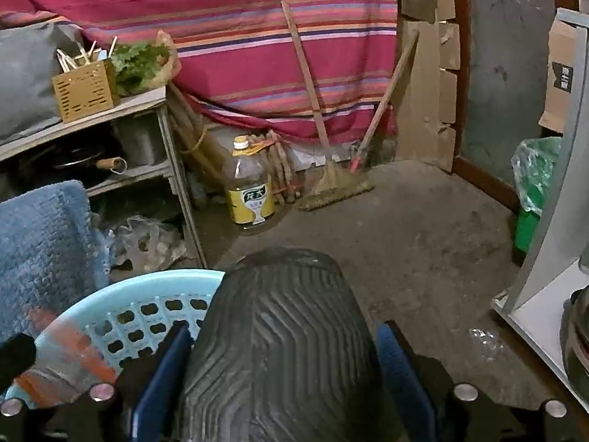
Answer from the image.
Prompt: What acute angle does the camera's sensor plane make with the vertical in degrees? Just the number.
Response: 35

